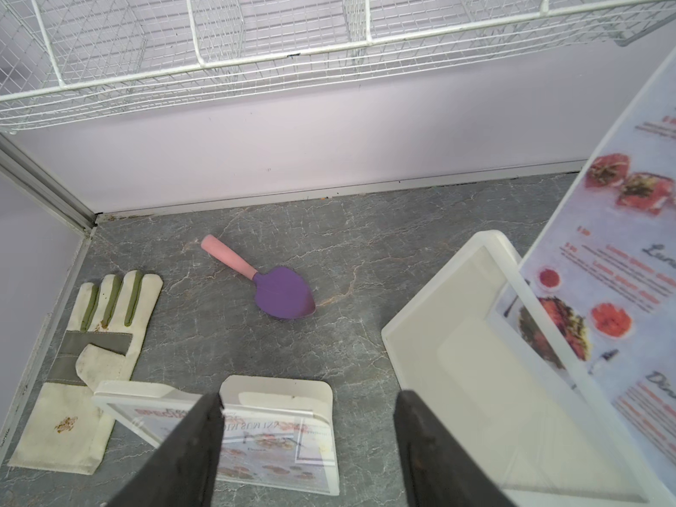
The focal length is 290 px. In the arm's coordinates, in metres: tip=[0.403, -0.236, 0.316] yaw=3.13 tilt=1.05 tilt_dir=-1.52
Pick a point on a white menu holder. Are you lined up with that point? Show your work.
White menu holder: at (545, 436)
Spot straight below the gripper: (318, 426)
Gap right in the picture ≈ 0.138 m
Gap up in the picture ≈ -0.004 m
Picture right, in the arm's axes = (cos(yaw), sin(yaw)) = (cos(3.13), sin(3.13)) = (-1.000, 0.012)
Picture up, in the arm's axes = (-sin(yaw), cos(yaw)) = (-0.012, -1.000)
Move = gap right · picture right + gap up · picture up = 0.138 · (-1.000, 0.012) + (-0.004) · (-0.012, -1.000) = (-0.138, 0.006) m
Goal = tip + move = (0.403, -0.236) + (-0.138, 0.006) = (0.265, -0.230) m
Length of the move = √((-0.138)² + 0.006²) = 0.138 m
Lined up (within 0.02 m)? 0.138 ≥ 0.02, so no
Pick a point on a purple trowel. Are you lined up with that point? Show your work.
Purple trowel: at (285, 300)
Spot straight below the gripper: (318, 426)
Gap right in the picture ≈ -0.056 m
Gap up in the picture ≈ 0.162 m
Picture right, in the arm's axes = (cos(yaw), sin(yaw)) = (cos(3.13), sin(3.13)) = (-1.000, 0.012)
Picture up, in the arm's axes = (-sin(yaw), cos(yaw)) = (-0.012, -1.000)
Move = gap right · picture right + gap up · picture up = -0.056 · (-1.000, 0.012) + 0.162 · (-0.012, -1.000) = (0.054, -0.163) m
Goal = tip + move = (0.403, -0.236) + (0.054, -0.163) = (0.457, -0.399) m
Length of the move = √(0.054² + (-0.163)²) = 0.172 m
Lined up (within 0.02 m)? 0.172 ≥ 0.02, so no
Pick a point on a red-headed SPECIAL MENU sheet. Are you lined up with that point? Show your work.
Red-headed SPECIAL MENU sheet: at (617, 261)
Spot straight below the gripper: (318, 426)
Gap right in the picture ≈ 0.150 m
Gap up in the picture ≈ 0.061 m
Picture right, in the arm's axes = (cos(yaw), sin(yaw)) = (cos(3.13), sin(3.13)) = (-1.000, 0.012)
Picture up, in the arm's axes = (-sin(yaw), cos(yaw)) = (-0.012, -1.000)
Move = gap right · picture right + gap up · picture up = 0.150 · (-1.000, 0.012) + 0.061 · (-0.012, -1.000) = (-0.151, -0.059) m
Goal = tip + move = (0.403, -0.236) + (-0.151, -0.059) = (0.252, -0.295) m
Length of the move = √((-0.151)² + (-0.059)²) = 0.162 m
Lined up (within 0.02 m)? 0.162 ≥ 0.02, so no
